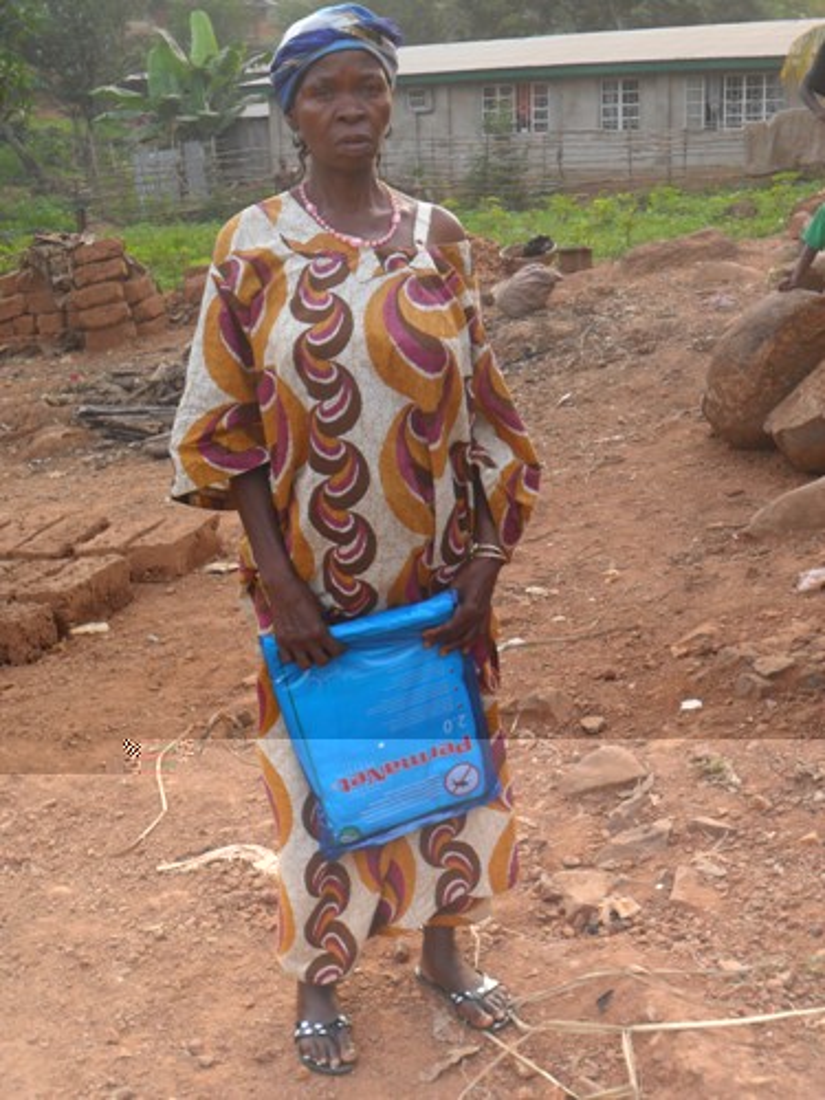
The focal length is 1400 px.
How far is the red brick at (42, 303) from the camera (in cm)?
767.5
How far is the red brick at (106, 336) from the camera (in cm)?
766.0
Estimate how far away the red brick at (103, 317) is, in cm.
762.3
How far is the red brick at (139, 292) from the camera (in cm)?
960.0
